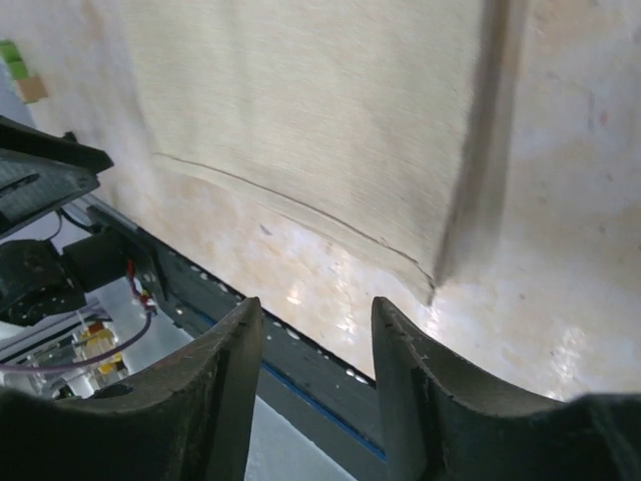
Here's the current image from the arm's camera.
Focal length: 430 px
- distance from the surface at (100, 199) to the surface at (396, 250) (cm)? Reply in plain English.
- Looks like 48.6 cm.
- please estimate depth for the surface at (216, 145)
I need it in cm. Reply in plain English.
- 29.3 cm or so.
- In terms of distance to the camera, which is greater: the surface at (358, 107) or the surface at (561, 247)? Reply in plain English.
- The more distant is the surface at (358, 107).
